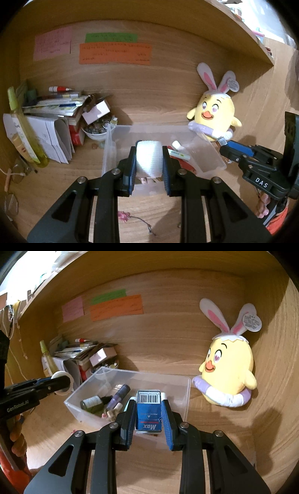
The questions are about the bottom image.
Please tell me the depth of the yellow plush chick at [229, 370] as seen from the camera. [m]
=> The camera is 0.189 m from the yellow plush chick at [229, 370].
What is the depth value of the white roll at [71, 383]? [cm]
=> I'd say 15.6 cm.
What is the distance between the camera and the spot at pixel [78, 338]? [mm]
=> It's 422 mm away.
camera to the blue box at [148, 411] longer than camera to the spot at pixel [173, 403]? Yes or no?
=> no
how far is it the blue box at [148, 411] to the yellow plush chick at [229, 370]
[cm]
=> About 18.3 cm.
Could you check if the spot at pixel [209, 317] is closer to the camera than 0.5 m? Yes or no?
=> yes
